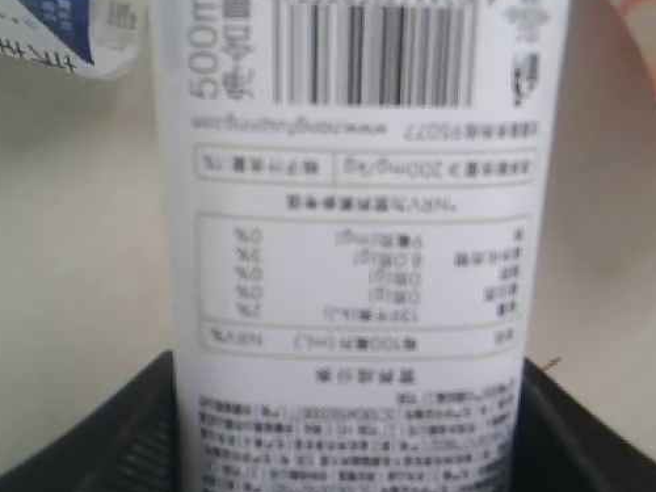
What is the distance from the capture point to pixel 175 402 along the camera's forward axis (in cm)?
10.2

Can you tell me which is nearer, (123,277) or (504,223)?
(504,223)

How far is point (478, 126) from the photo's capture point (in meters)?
0.08

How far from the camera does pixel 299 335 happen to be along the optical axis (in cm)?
8.9

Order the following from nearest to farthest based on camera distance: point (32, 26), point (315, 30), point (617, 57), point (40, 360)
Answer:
point (315, 30), point (32, 26), point (617, 57), point (40, 360)

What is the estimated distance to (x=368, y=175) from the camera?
8.2 cm

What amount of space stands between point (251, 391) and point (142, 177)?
6.75 inches

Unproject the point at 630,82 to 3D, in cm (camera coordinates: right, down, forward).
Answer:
(10.9, -5.9, 23.0)

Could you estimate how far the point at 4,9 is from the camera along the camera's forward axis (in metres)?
0.18

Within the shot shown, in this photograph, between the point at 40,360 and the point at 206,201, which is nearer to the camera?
the point at 206,201

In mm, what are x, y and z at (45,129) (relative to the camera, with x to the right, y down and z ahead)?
(-105, -44, 245)

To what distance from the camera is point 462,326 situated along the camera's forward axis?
0.09 m

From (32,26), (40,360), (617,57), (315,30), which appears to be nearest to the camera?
(315,30)

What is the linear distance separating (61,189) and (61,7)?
0.283 ft

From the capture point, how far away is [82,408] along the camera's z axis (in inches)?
10.43

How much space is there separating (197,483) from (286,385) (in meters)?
0.02

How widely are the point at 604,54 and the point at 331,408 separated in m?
0.19

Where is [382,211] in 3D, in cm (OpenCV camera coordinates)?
(0.7, -0.4, 8.4)

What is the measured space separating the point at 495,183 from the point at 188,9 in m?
0.04

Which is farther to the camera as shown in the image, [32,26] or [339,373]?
[32,26]

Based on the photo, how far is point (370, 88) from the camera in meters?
0.08

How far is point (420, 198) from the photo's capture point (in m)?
0.08

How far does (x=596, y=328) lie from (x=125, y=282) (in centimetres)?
18.3
